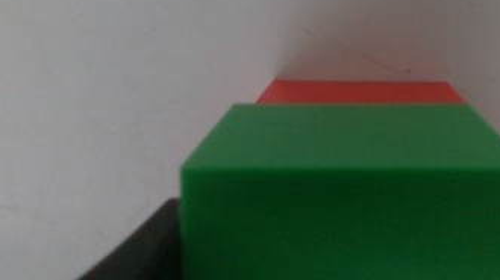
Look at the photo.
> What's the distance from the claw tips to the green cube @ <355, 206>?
I estimate 1.2 centimetres.
